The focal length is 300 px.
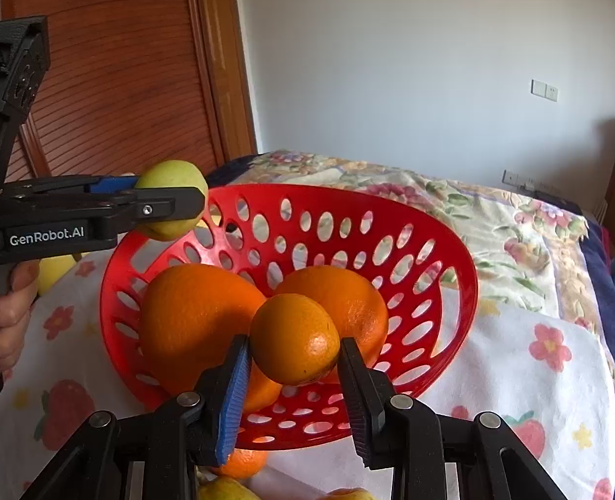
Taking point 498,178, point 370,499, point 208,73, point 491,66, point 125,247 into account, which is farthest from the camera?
point 498,178

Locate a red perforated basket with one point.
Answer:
(453, 254)

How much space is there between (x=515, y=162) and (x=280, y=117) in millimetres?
1628

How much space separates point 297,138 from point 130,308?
2.095 meters

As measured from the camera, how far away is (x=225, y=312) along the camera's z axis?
13.7cm

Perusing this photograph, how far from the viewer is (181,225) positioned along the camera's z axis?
0.543 ft

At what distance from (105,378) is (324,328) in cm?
23.8

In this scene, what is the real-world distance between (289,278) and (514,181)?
192.6 cm

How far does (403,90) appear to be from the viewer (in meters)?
1.570

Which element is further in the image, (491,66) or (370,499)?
(491,66)

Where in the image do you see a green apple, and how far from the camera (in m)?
(172, 176), 0.165 m

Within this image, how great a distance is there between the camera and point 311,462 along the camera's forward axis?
0.165m

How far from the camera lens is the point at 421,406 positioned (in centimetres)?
7.3

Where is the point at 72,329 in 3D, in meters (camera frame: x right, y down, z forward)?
(-0.269, 0.088, 0.260)

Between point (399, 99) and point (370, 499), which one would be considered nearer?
point (370, 499)

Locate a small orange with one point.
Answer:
[240,462]

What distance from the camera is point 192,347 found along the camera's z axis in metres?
0.126

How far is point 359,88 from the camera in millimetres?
1678

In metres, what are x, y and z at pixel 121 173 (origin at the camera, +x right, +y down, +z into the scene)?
(-0.574, -0.245, 0.789)

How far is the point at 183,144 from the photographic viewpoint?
0.993 metres
